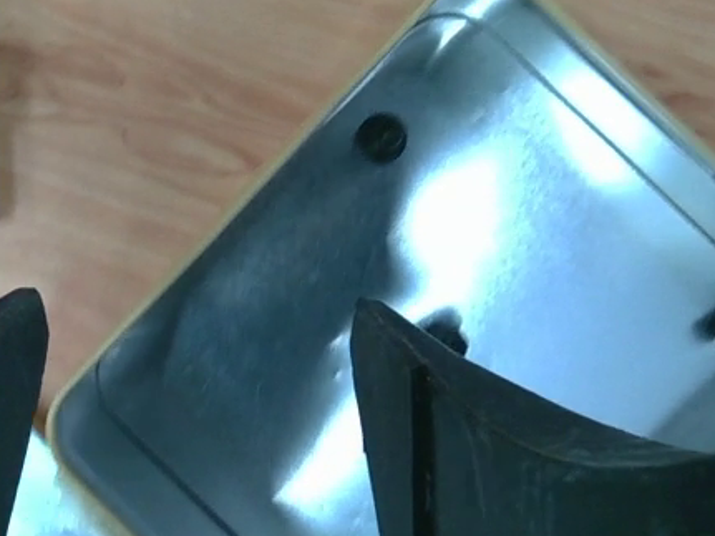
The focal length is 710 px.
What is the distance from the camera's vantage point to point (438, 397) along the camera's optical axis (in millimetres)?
93

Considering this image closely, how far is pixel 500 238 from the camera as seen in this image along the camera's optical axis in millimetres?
249

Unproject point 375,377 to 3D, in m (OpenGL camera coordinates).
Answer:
(0.003, -0.019, -0.126)

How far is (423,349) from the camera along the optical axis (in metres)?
0.112

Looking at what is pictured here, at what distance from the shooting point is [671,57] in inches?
9.74

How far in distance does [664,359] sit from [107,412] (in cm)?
18.9

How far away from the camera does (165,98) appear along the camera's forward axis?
0.234 m

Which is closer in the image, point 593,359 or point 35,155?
point 35,155

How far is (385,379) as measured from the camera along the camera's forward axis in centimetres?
11.8

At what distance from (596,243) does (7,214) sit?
7.91 inches

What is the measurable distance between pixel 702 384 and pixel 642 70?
0.345 feet

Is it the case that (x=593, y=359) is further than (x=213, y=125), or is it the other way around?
(x=593, y=359)

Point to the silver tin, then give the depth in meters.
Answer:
[539,226], 0.249 meters

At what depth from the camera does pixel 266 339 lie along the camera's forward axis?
0.246 m

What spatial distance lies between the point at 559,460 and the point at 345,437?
19.2cm

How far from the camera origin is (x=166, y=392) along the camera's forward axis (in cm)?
24.6

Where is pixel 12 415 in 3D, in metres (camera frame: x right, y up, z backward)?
(-0.060, -0.026, -0.118)
